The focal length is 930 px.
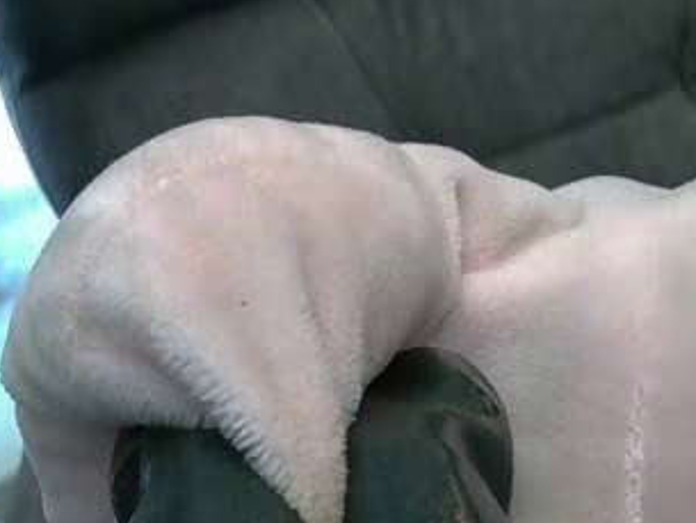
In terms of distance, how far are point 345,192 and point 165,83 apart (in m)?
0.72

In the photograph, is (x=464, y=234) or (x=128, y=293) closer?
(x=128, y=293)

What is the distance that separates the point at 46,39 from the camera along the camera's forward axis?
0.79 metres

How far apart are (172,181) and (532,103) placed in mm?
739

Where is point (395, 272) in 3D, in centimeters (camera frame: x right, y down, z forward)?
(0.4, 0.1, 9.1)

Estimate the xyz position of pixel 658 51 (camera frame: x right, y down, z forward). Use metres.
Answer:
(0.255, -0.173, 0.819)

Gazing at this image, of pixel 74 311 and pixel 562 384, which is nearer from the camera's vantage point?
pixel 74 311

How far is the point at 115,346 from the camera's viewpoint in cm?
7.5

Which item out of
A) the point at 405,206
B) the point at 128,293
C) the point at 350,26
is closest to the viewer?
the point at 128,293

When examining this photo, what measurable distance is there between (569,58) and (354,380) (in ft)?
2.50

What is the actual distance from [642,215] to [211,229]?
6.7 centimetres

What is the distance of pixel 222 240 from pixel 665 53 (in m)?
0.81

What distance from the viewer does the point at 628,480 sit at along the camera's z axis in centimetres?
10.3

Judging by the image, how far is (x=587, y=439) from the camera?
0.11 m

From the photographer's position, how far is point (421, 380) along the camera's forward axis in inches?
3.34

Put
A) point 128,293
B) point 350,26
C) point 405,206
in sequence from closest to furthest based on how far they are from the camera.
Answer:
point 128,293
point 405,206
point 350,26

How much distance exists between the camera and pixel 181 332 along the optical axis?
0.235 ft

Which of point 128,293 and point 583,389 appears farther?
point 583,389

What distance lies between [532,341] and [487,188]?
22 mm

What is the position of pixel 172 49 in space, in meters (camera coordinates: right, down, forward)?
(-0.151, -0.180, 0.784)

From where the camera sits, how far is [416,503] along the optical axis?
0.206 feet

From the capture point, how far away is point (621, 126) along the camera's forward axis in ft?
2.66

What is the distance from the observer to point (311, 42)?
77.7cm
